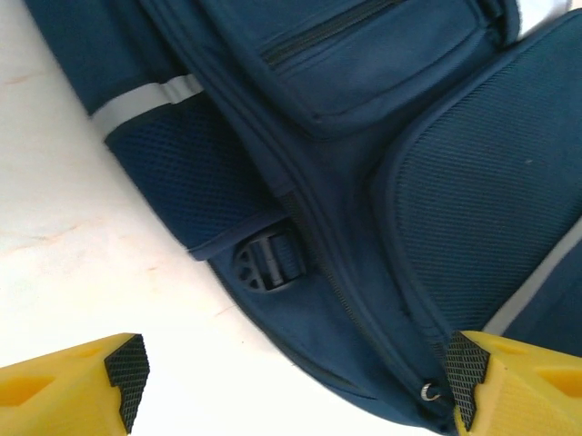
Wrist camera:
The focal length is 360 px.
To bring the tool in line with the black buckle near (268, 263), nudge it left.
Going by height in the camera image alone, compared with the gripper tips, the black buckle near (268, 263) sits higher.
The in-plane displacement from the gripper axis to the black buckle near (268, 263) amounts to 0.5 in left and 0.9 in down.
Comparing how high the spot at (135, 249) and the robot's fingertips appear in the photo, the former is higher.
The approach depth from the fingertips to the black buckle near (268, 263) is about 3.0 in.
